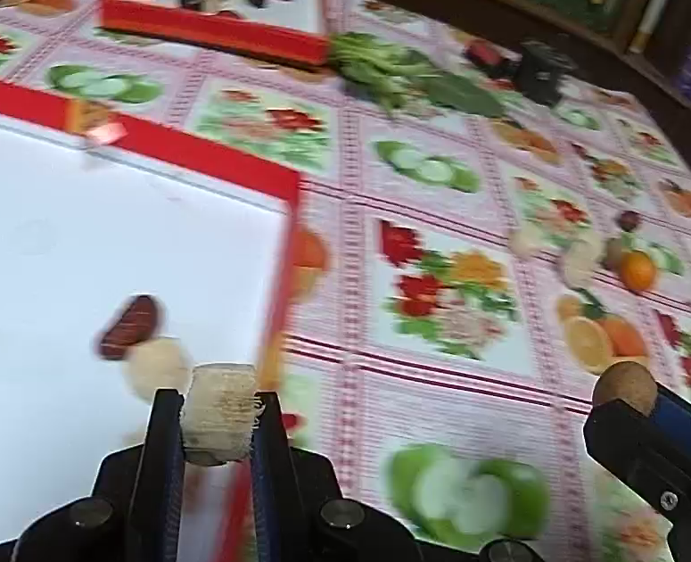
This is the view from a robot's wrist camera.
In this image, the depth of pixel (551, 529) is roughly 22.6 centimetres.
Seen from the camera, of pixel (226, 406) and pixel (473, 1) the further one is pixel (473, 1).
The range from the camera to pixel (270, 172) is 29.0 centimetres.
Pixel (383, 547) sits 7.5 centimetres from the camera.
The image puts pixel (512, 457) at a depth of 24.6 centimetres.
